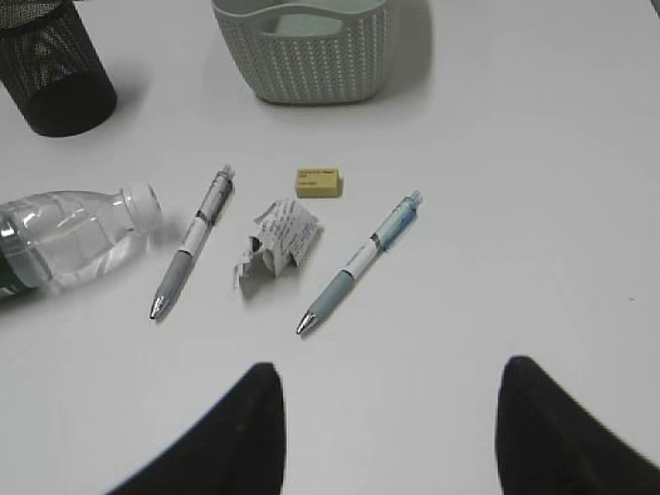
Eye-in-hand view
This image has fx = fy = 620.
### The basket at (318, 50) on the left side of the tool? True or false?
true

### The grey pen at (185, 258) on the left side of the tool? True or false?
true

### The eraser on the left side of the tool? True or false?
true

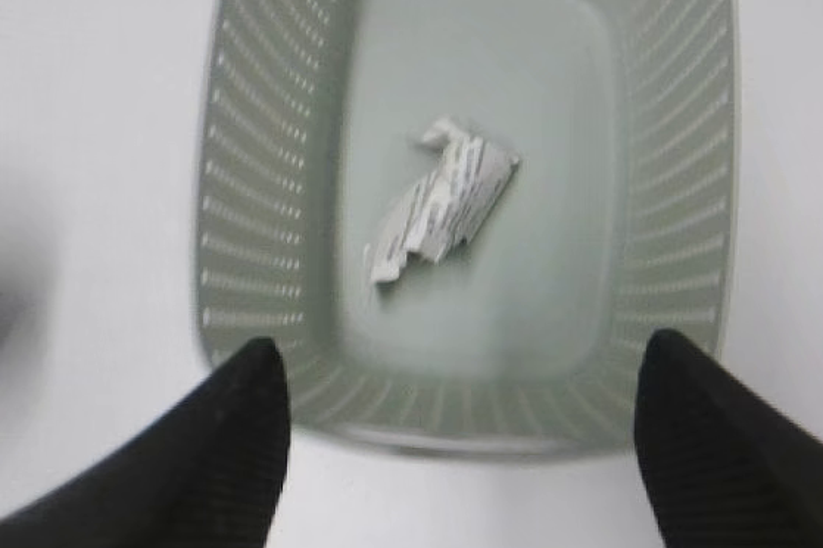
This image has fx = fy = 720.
### The basket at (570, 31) on the left side of the tool? True or false?
false

